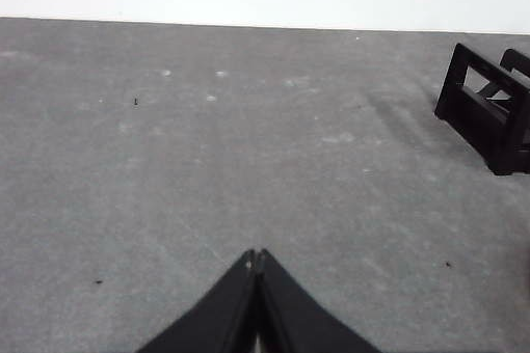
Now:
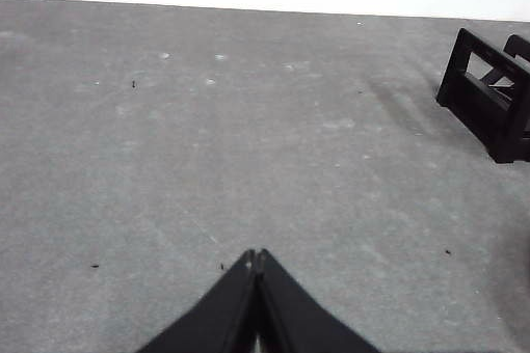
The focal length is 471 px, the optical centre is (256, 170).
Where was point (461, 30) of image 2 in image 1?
[458, 45]
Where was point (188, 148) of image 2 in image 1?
[190, 164]
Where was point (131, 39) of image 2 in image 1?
[133, 58]
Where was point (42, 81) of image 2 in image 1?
[46, 100]
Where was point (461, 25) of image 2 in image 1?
[459, 39]
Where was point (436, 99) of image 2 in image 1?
[435, 112]
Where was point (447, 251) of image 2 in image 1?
[447, 264]
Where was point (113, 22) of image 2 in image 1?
[116, 40]
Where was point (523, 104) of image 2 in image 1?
[520, 116]
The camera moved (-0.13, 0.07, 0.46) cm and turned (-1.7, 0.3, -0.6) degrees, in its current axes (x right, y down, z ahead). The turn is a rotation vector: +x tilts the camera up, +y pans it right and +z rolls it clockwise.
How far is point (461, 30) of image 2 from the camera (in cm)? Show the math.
Same point in image 1: (458, 45)
Lens distortion: small
Without the rotation = (458, 45) rotated by (1.7, -0.3, 0.6) degrees = (458, 32)
Disparity in x = 458 − 461 = -3 px, too small to triangulate
Depth ≈ 46.1 cm
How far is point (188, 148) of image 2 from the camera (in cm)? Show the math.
Same point in image 1: (190, 164)
Lens distortion: small
Without the rotation = (190, 164) rotated by (1.7, -0.3, 0.6) degrees = (188, 149)
Disparity in y = 149 − 148 = 1 px, too small to triangulate
Depth ≈ 38.6 cm
